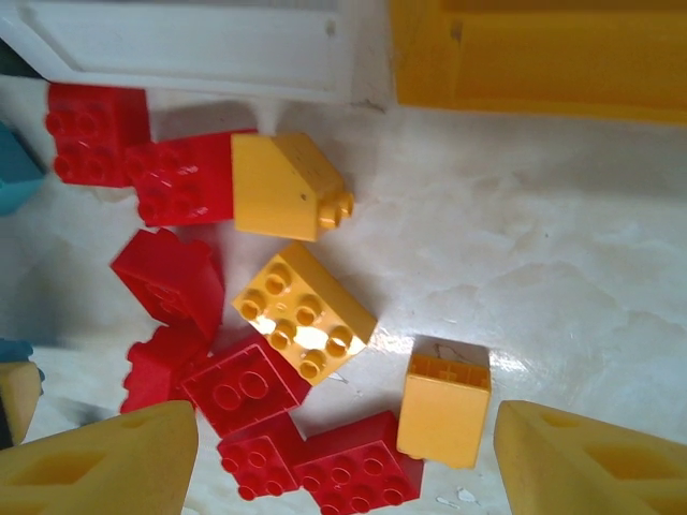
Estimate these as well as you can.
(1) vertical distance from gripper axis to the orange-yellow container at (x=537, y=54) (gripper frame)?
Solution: Up 7.4 cm.
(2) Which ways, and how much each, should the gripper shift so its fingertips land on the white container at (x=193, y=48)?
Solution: Left 4.2 cm, up 7.5 cm, forward 6.3 cm.
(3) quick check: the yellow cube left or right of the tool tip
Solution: Right.
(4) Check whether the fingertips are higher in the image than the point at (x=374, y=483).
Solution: Yes.
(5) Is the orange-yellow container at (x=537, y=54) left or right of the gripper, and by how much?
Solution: Right 4.3 cm.
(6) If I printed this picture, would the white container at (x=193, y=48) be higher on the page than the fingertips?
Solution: Yes.
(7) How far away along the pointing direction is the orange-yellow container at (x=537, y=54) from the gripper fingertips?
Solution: 3.7 cm.
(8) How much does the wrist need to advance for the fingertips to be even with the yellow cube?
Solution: 5.1 cm.
